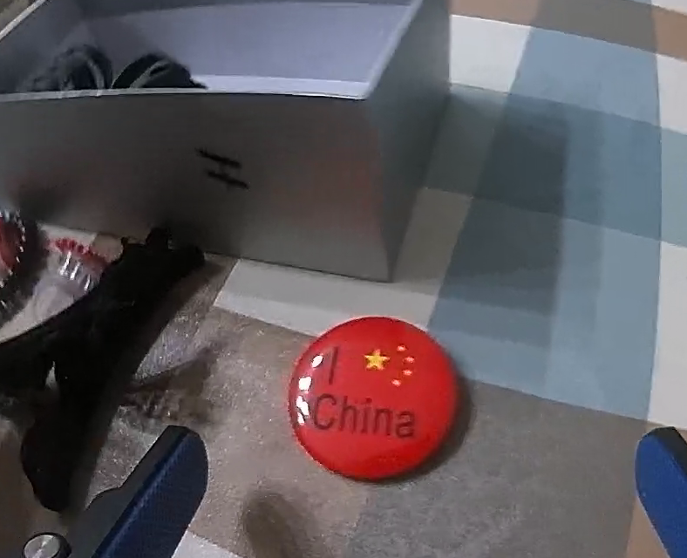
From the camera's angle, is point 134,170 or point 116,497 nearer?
point 116,497

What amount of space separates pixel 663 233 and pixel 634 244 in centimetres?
1.3

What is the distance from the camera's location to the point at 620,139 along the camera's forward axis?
18.1cm

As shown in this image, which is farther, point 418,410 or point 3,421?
point 3,421

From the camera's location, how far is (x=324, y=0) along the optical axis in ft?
0.608

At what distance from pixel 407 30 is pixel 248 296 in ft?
0.292

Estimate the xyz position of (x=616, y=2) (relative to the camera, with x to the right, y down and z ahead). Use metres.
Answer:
(0.150, -0.161, 0.248)

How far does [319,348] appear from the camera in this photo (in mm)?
140

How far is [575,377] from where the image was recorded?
0.131 meters

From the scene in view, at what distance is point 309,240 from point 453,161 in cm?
6.6

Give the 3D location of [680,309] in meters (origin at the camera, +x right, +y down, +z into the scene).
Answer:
(0.099, 0.009, 0.136)

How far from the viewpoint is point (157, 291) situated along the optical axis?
16.3 cm

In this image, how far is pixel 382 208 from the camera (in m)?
0.135

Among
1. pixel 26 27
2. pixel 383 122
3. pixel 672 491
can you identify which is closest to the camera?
pixel 672 491

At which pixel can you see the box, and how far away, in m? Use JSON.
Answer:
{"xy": [202, 162], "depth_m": 0.136}

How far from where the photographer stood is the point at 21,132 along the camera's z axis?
5.99 inches

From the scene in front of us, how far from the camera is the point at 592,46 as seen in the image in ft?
0.724

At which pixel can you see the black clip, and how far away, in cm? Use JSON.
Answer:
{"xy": [98, 328], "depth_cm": 13.8}

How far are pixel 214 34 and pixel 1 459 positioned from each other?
0.187 meters
